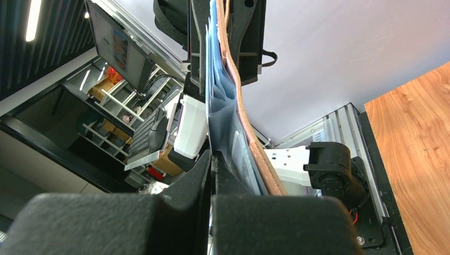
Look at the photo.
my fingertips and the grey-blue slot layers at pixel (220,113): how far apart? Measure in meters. Looks like 0.040 m.
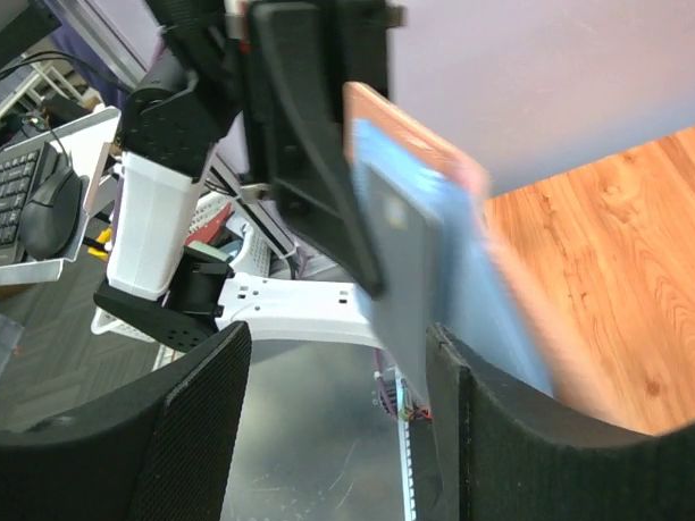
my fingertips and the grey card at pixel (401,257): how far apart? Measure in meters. Looks like 0.042 m.
